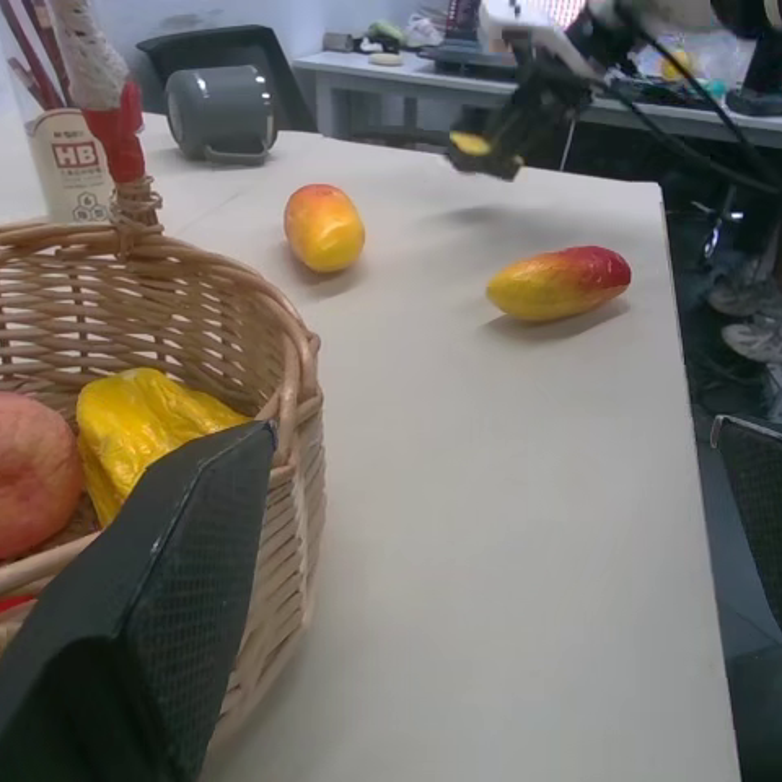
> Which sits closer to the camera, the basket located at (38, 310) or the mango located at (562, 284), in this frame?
basket
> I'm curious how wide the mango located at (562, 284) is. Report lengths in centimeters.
4.4
